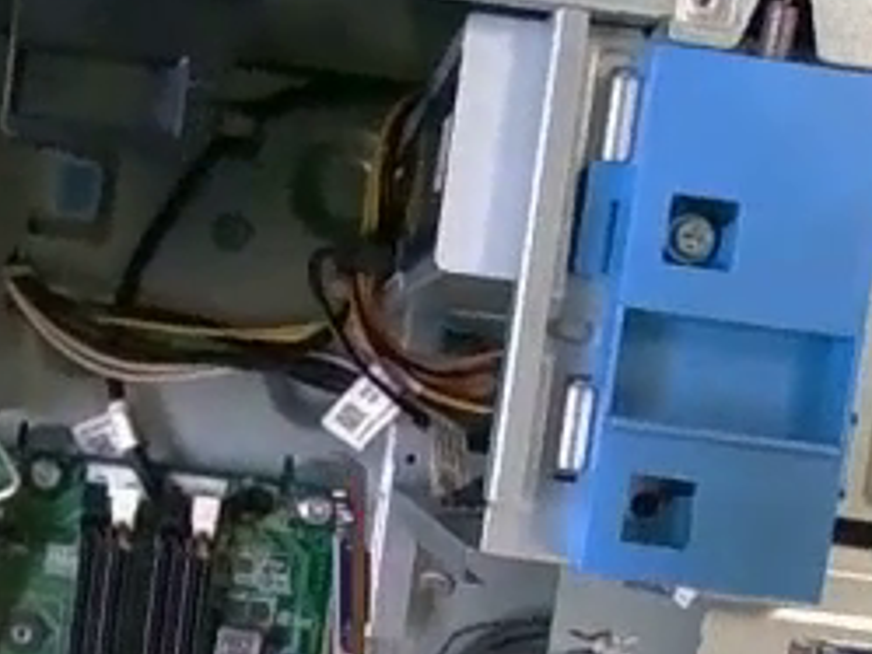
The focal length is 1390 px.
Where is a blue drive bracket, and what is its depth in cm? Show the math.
Pixel: (730, 243)
Edges: (671, 587), (758, 59)
Apparent span = √((758 - 671)² + (587 - 59)²) = 535 px
Actual span ≈ 8.1 cm
Depth = focal length × actual span / apparent span = 1390 × 8.1 / 535 = 21.0 cm
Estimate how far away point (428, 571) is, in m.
0.382
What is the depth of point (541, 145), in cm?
21.5
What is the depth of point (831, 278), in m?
0.211
